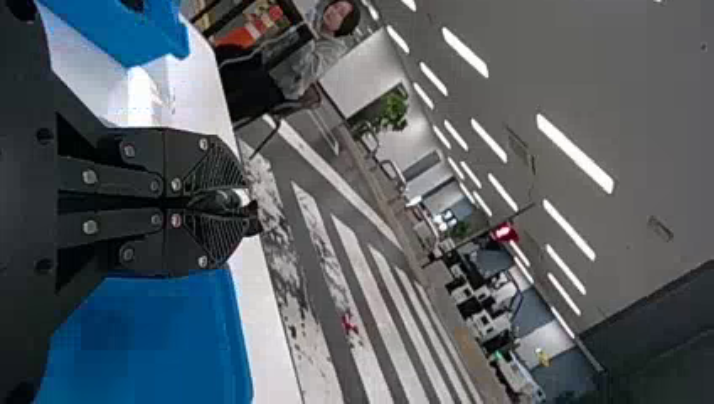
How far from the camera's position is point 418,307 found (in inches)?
207.58

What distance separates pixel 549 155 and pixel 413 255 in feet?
10.34

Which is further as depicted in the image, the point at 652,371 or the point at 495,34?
the point at 495,34

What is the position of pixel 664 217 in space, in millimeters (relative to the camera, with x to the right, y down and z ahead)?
(2818, 165, 3387)

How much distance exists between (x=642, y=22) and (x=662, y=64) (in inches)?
12.31

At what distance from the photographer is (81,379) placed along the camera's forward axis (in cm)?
21.9

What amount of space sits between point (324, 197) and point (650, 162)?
3.12 metres

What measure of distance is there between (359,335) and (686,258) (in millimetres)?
3223

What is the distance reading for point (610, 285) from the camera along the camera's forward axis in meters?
5.75

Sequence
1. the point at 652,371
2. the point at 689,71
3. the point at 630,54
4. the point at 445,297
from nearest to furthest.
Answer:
the point at 652,371 < the point at 689,71 < the point at 630,54 < the point at 445,297

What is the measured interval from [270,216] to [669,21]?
2.80m

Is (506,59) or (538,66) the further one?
(506,59)

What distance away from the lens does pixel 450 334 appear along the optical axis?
20.933ft

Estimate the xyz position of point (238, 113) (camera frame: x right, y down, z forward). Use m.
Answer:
(-0.752, -0.525, 2.206)

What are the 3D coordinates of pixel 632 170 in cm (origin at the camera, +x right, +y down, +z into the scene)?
(255.6, -28.0, 343.8)

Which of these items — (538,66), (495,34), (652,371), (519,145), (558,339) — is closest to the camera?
(652,371)

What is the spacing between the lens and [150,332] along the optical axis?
25.2 cm

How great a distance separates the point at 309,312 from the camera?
7.383 feet

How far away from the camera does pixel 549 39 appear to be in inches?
135.68

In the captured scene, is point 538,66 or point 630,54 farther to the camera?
point 538,66

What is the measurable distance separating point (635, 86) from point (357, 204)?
385.7 cm

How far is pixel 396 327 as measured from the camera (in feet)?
12.28

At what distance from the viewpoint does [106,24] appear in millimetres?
420
